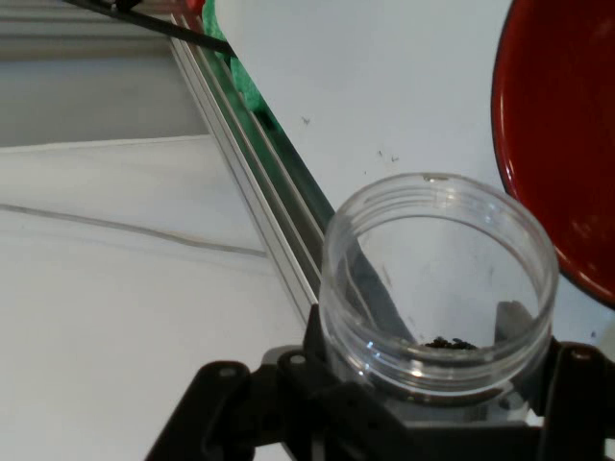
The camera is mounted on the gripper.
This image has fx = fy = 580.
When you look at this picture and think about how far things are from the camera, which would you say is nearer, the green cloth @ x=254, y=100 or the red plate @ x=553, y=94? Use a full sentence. Measured from the camera, the closer of the green cloth @ x=254, y=100 and the red plate @ x=553, y=94 is the red plate.
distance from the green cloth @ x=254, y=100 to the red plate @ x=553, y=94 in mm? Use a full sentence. The estimated distance from the red plate @ x=553, y=94 to the green cloth @ x=254, y=100 is 628 millimeters.
